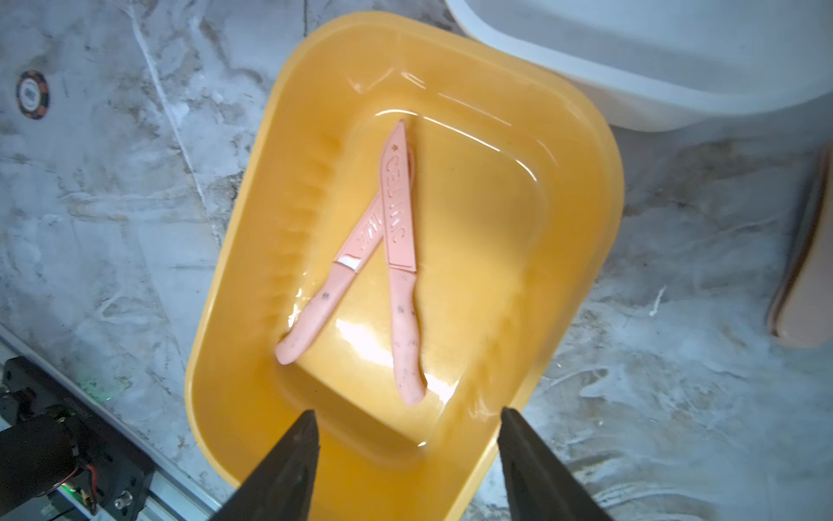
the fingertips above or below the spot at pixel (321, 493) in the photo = above
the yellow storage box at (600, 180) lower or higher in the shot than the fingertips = higher
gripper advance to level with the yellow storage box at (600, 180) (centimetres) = 6
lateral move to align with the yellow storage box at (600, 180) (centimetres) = right by 7
